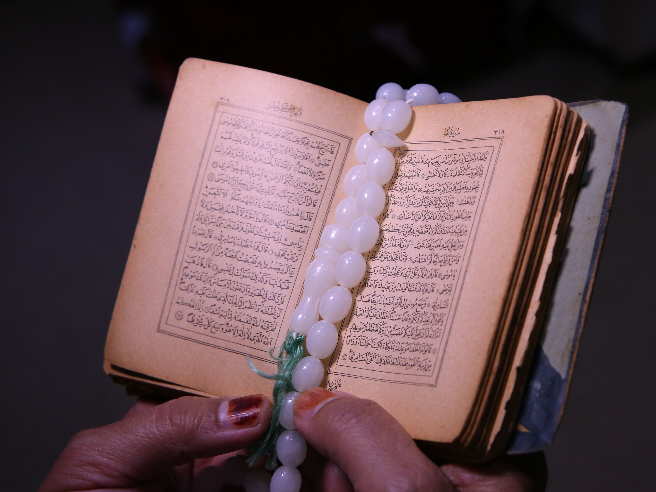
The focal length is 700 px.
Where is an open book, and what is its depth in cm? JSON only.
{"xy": [417, 268], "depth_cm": 25.4}
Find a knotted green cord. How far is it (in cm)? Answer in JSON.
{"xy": [279, 393], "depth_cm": 25.3}
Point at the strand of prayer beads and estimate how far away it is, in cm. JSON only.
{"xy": [313, 333], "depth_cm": 25.3}
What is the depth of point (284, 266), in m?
0.266
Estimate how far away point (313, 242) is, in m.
0.269
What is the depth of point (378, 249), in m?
0.264
